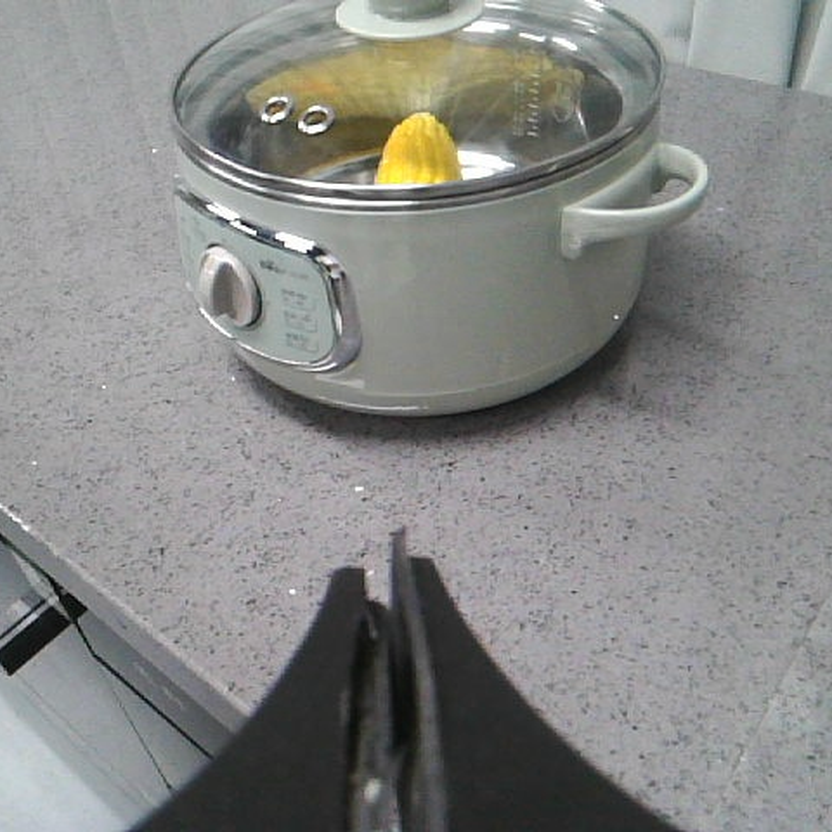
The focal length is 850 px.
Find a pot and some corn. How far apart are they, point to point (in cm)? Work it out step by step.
Pot: pixel (496, 241), depth ≈ 35.0 cm
Corn: pixel (418, 155), depth ≈ 46.4 cm
Difference in the image plane ≈ 7.2 cm
Depth difference = 46.4 - 35.0 = 11.4 cm
Total distance = √(difference in the image plane² + depth difference²) = √(7.2² + 11.4²) = 13.5 cm
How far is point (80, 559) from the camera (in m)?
0.391
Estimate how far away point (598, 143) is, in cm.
35.1
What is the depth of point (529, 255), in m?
0.359
